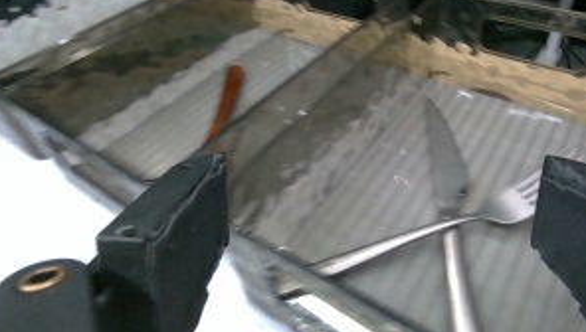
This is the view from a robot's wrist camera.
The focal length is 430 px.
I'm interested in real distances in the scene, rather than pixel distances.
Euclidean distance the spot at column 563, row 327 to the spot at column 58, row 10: 50.8 centimeters
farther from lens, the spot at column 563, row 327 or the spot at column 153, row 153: the spot at column 153, row 153
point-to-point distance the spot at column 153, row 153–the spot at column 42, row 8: 23.0 centimeters
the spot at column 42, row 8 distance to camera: 44.5 centimeters
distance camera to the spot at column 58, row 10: 45.6 centimeters
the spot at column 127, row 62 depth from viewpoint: 33.6 centimeters
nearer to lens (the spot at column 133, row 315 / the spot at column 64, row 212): the spot at column 133, row 315
